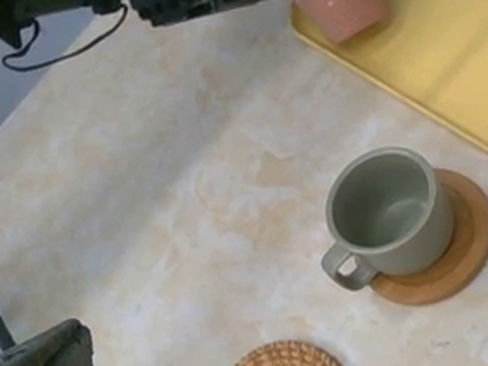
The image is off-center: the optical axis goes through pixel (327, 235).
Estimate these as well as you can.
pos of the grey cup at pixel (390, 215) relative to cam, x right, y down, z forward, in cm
(3.9, -1.2, 44.8)
